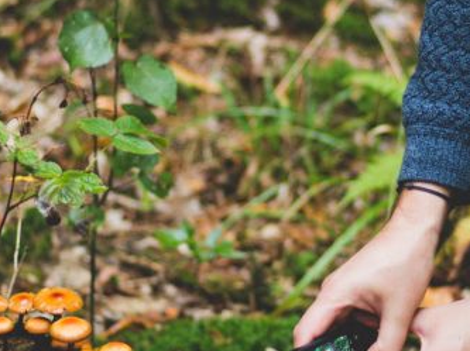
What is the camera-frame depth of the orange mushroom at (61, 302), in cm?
210.5
